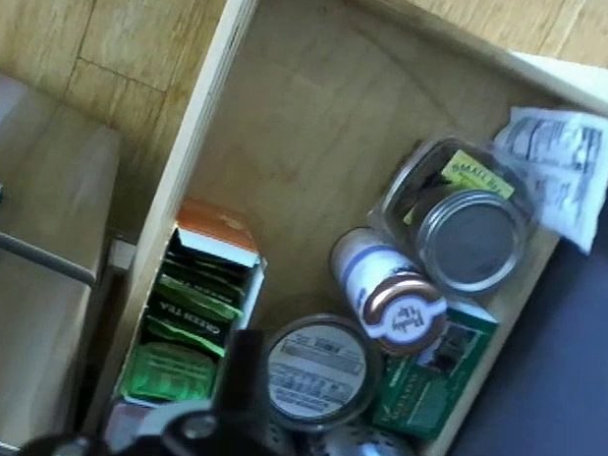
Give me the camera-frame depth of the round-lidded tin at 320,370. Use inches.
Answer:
25.9in.
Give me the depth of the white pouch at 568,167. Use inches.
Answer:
24.0in.
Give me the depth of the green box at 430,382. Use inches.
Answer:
26.3in.
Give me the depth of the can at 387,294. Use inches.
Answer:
22.3in.
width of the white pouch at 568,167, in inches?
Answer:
About 3.8in.
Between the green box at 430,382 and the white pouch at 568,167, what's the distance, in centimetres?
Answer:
Estimated: 22.6cm.
